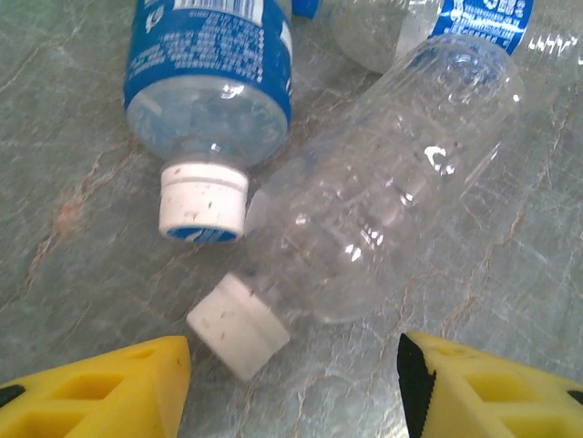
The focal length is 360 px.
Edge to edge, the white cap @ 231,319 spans 2.8 cm.
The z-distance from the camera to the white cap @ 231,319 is 11.0 cm.
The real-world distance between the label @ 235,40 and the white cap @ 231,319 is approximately 9.0 cm.
